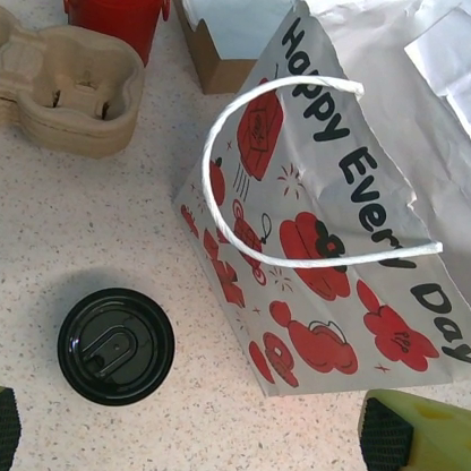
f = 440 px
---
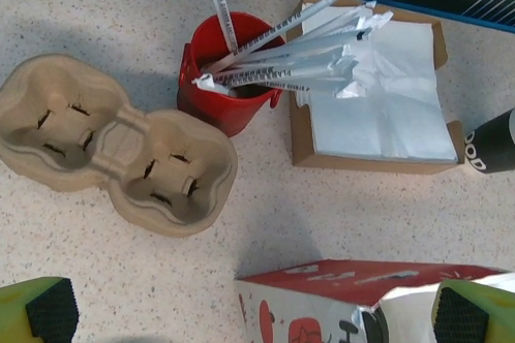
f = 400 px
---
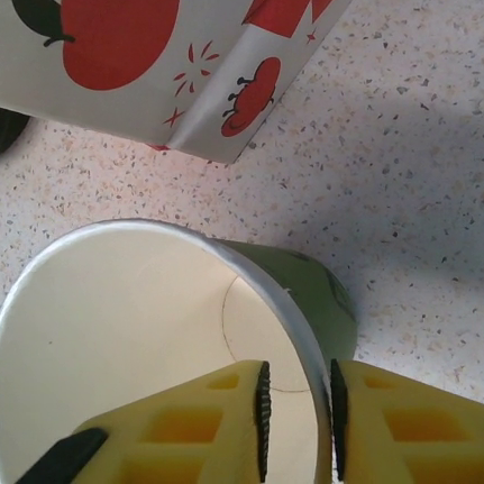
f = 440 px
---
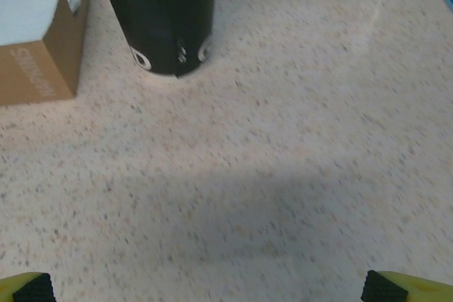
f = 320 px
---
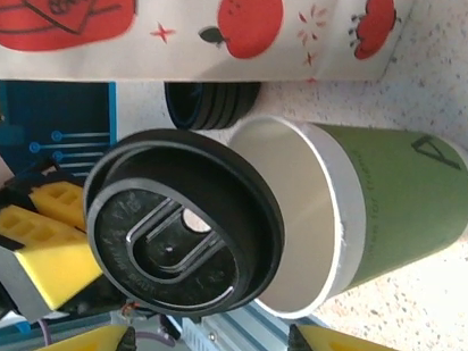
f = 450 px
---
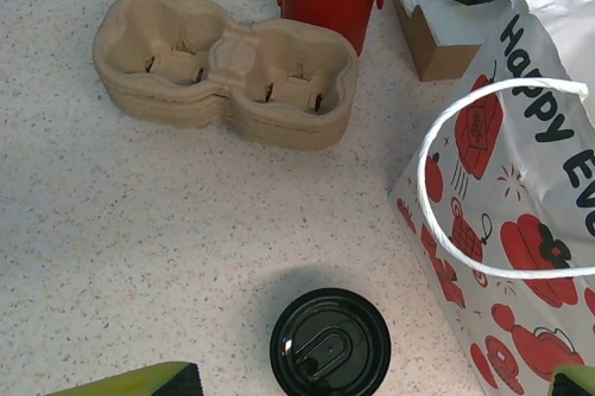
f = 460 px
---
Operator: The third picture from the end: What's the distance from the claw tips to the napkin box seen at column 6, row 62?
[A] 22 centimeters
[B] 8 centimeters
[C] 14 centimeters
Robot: A
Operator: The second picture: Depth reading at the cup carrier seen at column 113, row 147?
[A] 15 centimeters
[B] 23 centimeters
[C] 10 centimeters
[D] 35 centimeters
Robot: D
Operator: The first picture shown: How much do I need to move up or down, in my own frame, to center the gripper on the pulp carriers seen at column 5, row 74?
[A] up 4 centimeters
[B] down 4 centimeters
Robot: A
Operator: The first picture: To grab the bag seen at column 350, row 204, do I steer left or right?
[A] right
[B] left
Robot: A
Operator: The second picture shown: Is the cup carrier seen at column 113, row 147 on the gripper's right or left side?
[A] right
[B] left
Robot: B
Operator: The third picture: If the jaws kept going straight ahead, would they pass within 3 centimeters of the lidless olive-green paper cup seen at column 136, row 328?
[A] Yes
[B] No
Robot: B
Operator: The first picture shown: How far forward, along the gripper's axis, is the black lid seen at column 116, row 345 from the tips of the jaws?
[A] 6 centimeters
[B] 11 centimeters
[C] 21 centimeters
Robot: C
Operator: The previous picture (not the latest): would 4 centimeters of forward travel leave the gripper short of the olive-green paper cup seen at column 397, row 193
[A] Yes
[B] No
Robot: A
